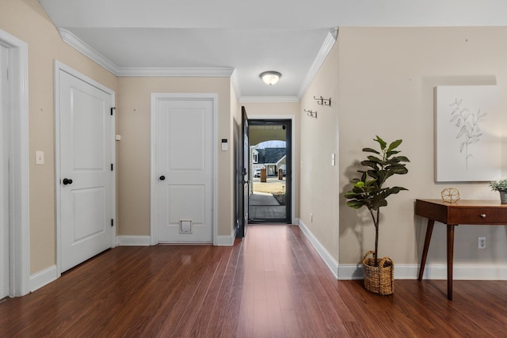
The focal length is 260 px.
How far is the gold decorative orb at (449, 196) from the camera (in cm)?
237.3
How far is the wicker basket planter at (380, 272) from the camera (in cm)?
216.6
